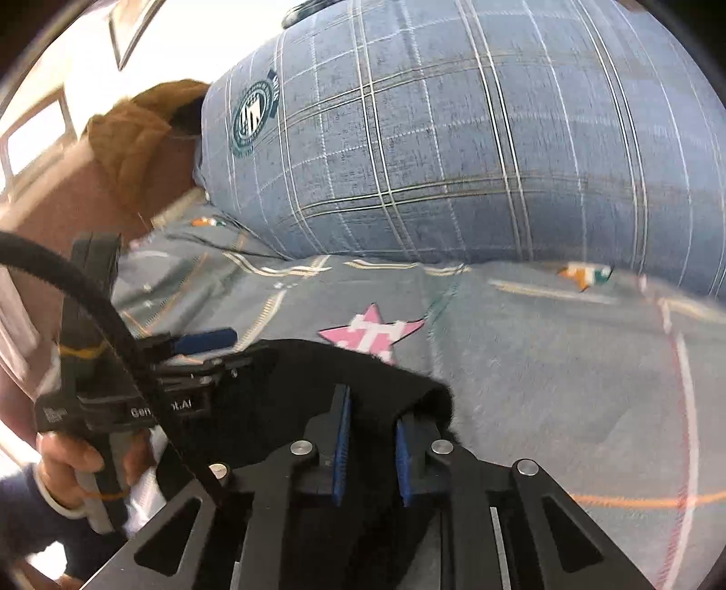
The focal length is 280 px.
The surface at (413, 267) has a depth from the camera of 34.2 cm.
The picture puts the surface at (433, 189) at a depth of 29.9 cm.
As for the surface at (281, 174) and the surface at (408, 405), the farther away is the surface at (281, 174).
